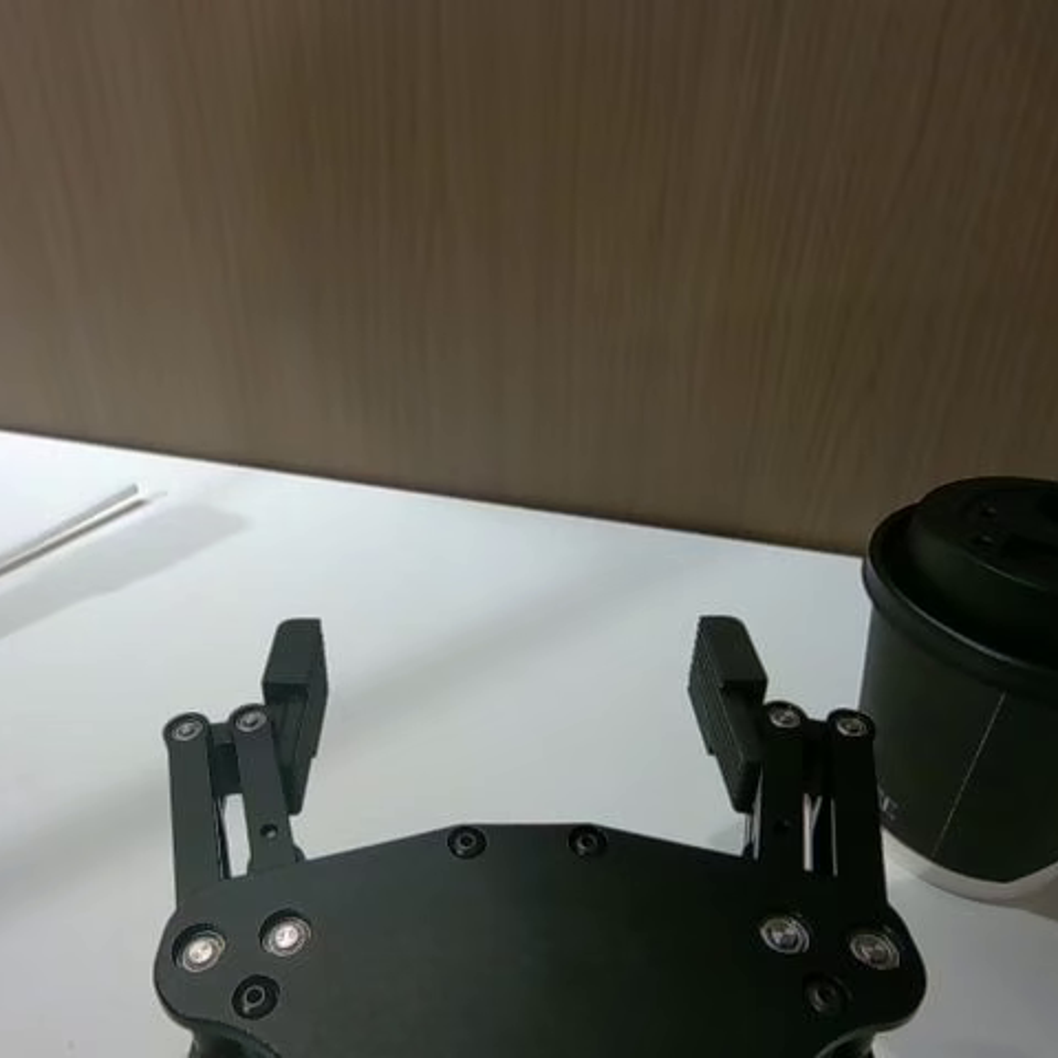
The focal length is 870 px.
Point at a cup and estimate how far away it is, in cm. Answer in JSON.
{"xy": [1012, 664], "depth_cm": 20.1}
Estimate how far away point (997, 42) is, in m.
0.299
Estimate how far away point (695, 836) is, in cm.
28.8
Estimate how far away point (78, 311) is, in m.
0.491
